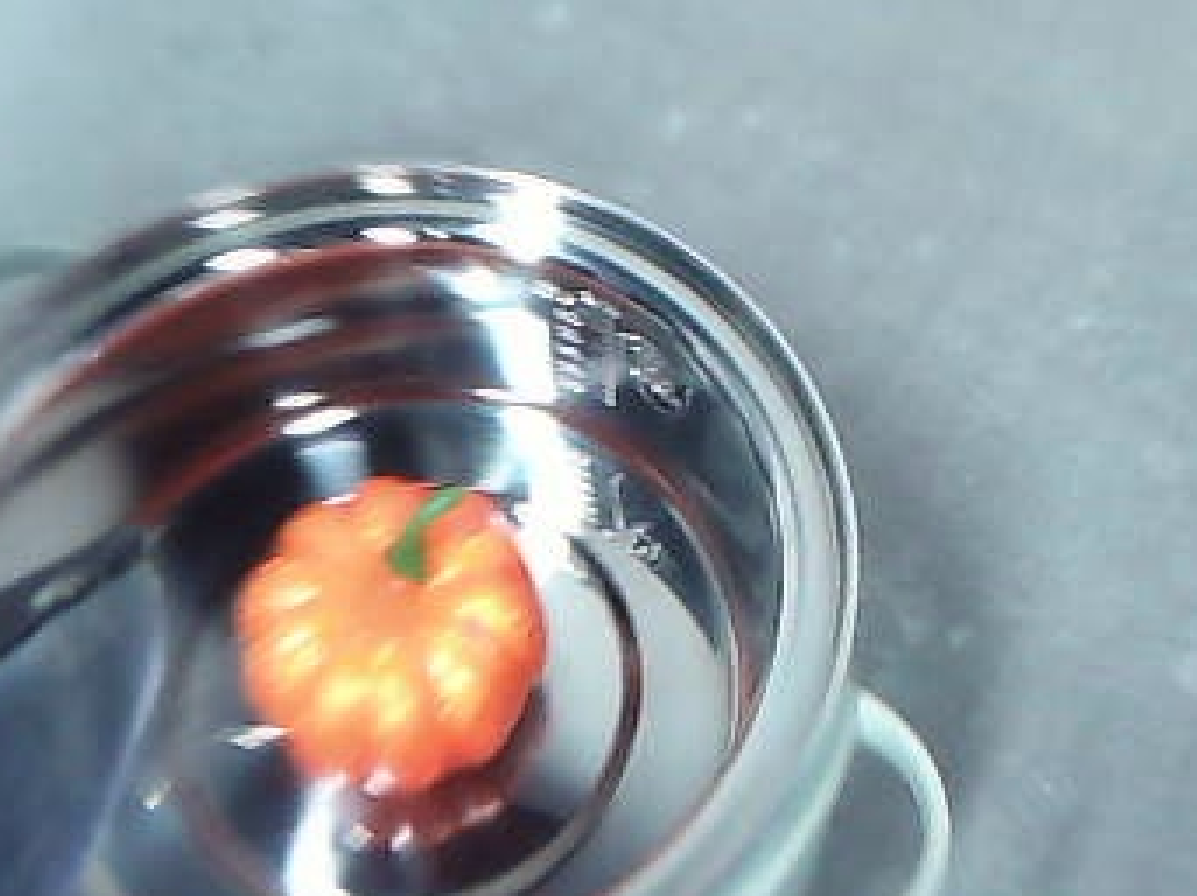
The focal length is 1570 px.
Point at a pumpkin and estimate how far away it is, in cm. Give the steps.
Location: (390, 635)
Opposite edges: (332, 498), (452, 782)
Apparent size = √((452 - 332)² + (782 - 498)²) = 308 px
Physical size ≈ 8.0 cm
Distance from the camera = focal length · physical size / apparent size = 1570 · 8.0 / 308 = 40.8 cm
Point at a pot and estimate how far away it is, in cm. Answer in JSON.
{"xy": [722, 488], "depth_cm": 43.9}
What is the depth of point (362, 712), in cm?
39.4
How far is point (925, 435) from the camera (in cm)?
55.9
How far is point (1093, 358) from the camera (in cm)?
58.3
